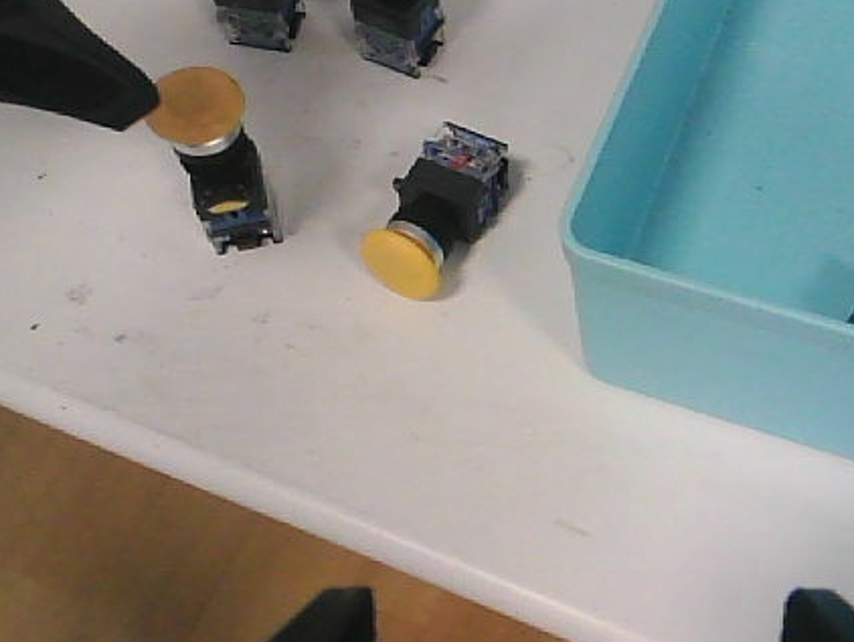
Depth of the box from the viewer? It's about 495 mm away.
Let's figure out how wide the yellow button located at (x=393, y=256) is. My estimate is 38 mm.
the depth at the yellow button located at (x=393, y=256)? Close to 424 mm.
